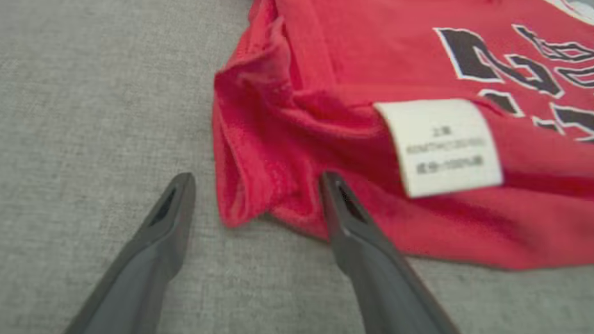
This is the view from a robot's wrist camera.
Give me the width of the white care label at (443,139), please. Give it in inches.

~1.0in.

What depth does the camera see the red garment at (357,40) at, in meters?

~0.154m.

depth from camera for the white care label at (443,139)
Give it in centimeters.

~8.1cm.

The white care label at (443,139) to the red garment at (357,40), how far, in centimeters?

~9.1cm.

